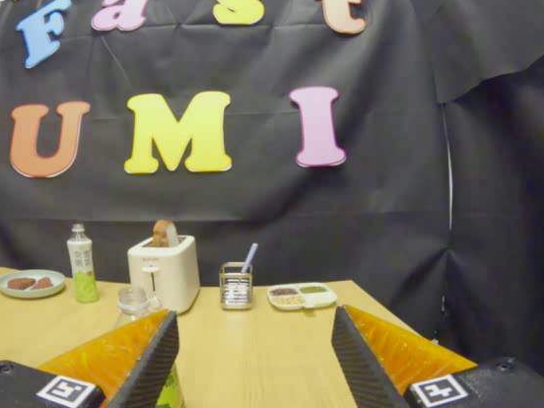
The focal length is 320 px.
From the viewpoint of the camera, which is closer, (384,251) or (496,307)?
(496,307)

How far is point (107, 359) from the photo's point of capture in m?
0.093

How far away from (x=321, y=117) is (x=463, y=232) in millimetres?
633

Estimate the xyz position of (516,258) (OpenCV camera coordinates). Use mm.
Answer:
(652, 179, 643)

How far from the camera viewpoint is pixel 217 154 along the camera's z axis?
3.261ft

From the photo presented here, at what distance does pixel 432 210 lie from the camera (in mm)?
949

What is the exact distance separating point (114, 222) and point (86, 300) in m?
0.352

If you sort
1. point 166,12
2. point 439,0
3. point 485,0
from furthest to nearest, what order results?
1. point 166,12
2. point 439,0
3. point 485,0

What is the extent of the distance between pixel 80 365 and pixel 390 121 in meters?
1.088

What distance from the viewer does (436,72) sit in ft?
3.131

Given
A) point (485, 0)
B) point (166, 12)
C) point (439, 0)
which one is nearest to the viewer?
point (485, 0)

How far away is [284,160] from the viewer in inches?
39.32

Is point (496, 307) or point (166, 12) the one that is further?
point (166, 12)

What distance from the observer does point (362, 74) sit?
98.5 cm

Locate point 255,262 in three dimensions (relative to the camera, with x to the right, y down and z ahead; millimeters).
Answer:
(-50, 213, 988)

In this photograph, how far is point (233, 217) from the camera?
38.57 inches

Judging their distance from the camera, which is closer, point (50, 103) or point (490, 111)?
point (490, 111)

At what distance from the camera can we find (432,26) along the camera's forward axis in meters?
0.910

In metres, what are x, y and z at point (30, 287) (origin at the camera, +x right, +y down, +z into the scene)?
(-0.641, 0.270, 0.636)

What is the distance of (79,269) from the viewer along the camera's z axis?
2.125 ft

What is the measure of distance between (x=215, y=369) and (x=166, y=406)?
166 millimetres

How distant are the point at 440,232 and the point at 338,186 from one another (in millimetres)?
388

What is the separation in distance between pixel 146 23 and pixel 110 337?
4.228 feet
